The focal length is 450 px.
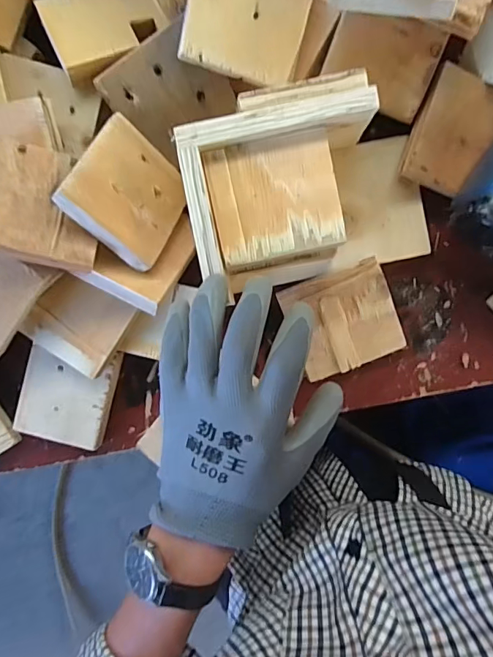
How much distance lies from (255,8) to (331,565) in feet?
1.346

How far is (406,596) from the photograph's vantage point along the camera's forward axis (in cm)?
27.7

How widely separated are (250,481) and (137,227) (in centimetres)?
20.0

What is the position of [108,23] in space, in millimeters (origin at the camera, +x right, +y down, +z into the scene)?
(-107, -237, 352)

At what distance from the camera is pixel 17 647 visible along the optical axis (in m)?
1.079

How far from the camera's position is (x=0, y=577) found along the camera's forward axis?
1075 millimetres

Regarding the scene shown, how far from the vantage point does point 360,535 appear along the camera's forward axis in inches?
12.45

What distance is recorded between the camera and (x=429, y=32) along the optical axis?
351 millimetres

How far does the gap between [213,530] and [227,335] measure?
0.415ft

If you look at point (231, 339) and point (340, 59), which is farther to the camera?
point (340, 59)

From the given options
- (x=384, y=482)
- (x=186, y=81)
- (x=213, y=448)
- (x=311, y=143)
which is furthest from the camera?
(x=384, y=482)

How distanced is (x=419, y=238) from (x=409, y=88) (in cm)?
12.0

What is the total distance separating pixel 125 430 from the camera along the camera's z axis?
16.55 inches

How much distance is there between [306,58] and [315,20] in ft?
0.087

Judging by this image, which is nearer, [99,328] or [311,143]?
[311,143]

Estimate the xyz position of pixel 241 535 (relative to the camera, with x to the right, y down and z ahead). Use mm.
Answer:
(-3, 137, 300)

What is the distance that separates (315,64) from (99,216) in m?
0.214

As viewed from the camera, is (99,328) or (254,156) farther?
(99,328)

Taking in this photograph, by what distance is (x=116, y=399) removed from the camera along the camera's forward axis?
0.417m

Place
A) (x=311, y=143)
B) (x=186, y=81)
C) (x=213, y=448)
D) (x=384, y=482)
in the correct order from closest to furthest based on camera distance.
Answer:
(x=213, y=448) → (x=311, y=143) → (x=186, y=81) → (x=384, y=482)

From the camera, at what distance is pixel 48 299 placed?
0.381 meters

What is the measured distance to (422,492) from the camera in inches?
17.19

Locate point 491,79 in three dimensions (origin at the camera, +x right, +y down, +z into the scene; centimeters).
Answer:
(19.7, -20.0, 36.4)
